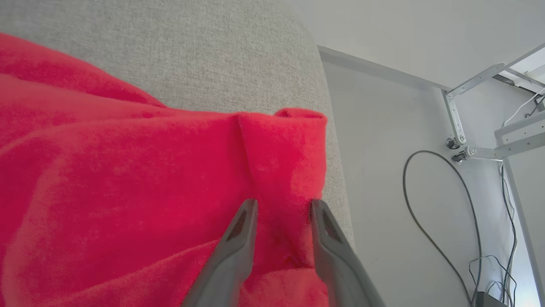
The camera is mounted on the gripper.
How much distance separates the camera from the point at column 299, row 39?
29cm.

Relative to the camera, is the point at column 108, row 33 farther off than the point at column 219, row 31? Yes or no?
No.

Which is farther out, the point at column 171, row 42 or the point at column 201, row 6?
The point at column 201, row 6.

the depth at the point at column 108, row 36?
18cm.

